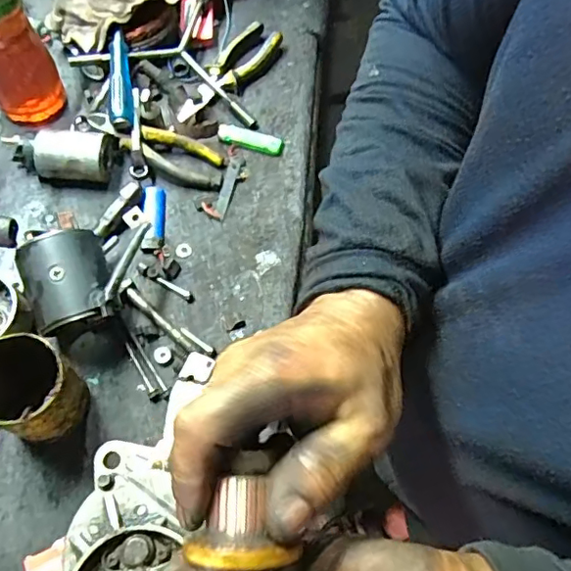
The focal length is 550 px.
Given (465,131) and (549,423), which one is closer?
(549,423)

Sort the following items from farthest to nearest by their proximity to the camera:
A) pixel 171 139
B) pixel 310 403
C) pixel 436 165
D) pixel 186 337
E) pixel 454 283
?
pixel 171 139 > pixel 186 337 > pixel 436 165 > pixel 454 283 > pixel 310 403

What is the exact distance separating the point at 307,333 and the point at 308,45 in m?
0.595

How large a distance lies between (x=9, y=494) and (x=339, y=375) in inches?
16.39

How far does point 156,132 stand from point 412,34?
0.368 m

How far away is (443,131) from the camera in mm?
351

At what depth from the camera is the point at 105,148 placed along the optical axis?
62.0cm

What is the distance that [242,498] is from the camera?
8.72 inches

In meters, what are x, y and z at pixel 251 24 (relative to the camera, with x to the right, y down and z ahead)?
(-0.045, -0.343, 0.730)

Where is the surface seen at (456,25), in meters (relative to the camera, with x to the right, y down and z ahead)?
(0.102, -0.154, 0.328)

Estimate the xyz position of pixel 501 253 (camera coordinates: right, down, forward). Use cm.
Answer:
(10.5, -1.6, 26.7)

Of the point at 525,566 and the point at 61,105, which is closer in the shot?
the point at 525,566

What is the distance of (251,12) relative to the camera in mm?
754

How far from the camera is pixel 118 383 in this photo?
0.560 meters

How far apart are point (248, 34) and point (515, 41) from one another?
53.4cm

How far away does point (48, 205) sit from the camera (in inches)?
24.66

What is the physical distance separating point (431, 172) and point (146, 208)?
1.223ft

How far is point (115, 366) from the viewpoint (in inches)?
22.21

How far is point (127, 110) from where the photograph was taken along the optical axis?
66.6 cm

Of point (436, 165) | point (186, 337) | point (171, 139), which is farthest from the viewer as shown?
point (171, 139)

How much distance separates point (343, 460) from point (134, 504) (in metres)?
0.172

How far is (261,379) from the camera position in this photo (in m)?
0.227

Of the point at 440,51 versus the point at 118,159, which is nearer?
the point at 440,51
